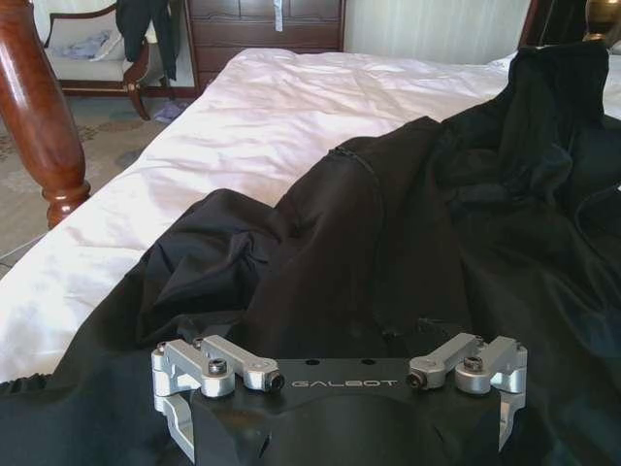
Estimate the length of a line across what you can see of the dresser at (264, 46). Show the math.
Real span ≈ 113.4 cm
Opposite edges: (190, 46), (342, 46)
Apparent span = 342 - 190 = 152 px
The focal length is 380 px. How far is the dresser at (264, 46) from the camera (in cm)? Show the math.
Depth = focal length * real span / apparent span = 380 * 113.4 / 152 = 283.5 cm
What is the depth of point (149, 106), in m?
3.069
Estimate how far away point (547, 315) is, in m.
0.270
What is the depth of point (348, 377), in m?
0.138
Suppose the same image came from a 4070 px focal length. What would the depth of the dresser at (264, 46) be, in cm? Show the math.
Depth = focal length * real span / apparent span = 4070 * 113.4 / 152 = 3036.4 cm
